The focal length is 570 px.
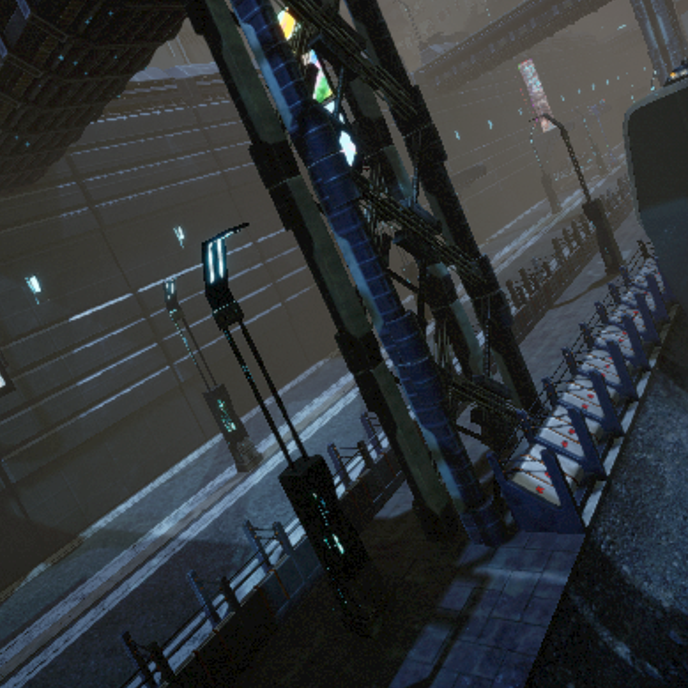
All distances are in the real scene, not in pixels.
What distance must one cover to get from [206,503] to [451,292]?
8.92 metres

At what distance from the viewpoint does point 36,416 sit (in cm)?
1664

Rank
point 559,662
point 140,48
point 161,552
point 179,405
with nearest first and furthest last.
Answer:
1. point 559,662
2. point 140,48
3. point 161,552
4. point 179,405

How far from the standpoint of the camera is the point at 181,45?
38269mm

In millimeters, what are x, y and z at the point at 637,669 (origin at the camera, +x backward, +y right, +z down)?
(-6771, 3357, 3690)

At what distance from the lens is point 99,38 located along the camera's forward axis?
10461mm

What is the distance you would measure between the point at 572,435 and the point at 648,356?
3.69m

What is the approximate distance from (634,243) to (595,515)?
1592 cm

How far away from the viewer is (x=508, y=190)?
42.3m

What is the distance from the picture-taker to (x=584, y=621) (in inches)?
279

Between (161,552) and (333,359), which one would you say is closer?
(161,552)

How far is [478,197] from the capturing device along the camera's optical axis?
38296mm

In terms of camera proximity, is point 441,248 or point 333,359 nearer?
point 441,248

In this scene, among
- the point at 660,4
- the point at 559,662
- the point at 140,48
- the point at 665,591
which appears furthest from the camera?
the point at 660,4

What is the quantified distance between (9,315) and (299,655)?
13.6 meters

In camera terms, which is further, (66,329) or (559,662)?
(66,329)

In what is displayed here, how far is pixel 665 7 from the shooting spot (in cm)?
2764

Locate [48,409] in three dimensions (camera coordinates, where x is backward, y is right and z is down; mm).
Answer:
(-16913, -8763, 1875)

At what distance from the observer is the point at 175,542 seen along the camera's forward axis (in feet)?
44.7

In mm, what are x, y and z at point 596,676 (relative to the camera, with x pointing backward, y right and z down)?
(-6660, 2843, 3708)

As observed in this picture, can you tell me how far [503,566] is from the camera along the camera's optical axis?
8055 mm

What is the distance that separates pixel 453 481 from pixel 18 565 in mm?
13643

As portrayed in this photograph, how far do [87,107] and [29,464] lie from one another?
1004 centimetres
